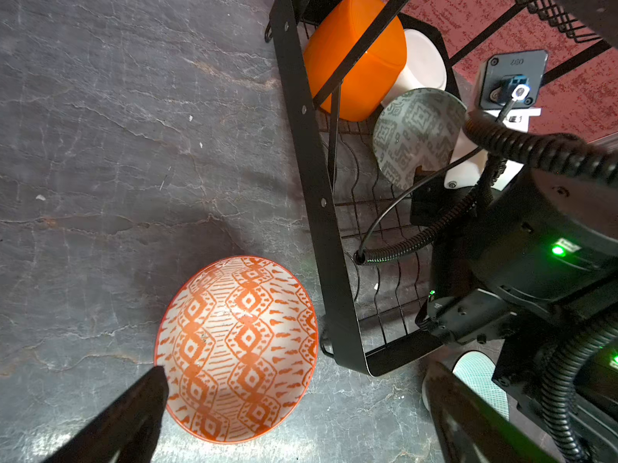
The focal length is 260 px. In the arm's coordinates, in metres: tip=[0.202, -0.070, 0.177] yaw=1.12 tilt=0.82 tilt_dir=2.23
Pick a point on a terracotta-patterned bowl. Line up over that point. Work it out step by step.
Terracotta-patterned bowl: pixel (236, 341)
Spot straight below the gripper: (219, 335)
Offset right in the image ≈ 0.016 m
Offset up in the image ≈ -0.005 m
Image right, in the arm's axes = (cos(yaw), sin(yaw)) = (cos(1.12), sin(1.12)) = (0.436, 0.900)
Image up, in the arm's axes = (-sin(yaw), cos(yaw)) = (-0.900, 0.436)
Move = offset right * image right + offset up * image up = 0.016 * (0.436, 0.900) + (-0.005) * (-0.900, 0.436) = (0.011, 0.012) m
New position = tip + move = (0.202, -0.070) + (0.011, 0.012) = (0.213, -0.058) m
Distance to move = sqrt(0.011^2 + 0.012^2) = 0.016 m
Already lined up (within 0.02 m)? 0.016 < 0.02, so yes
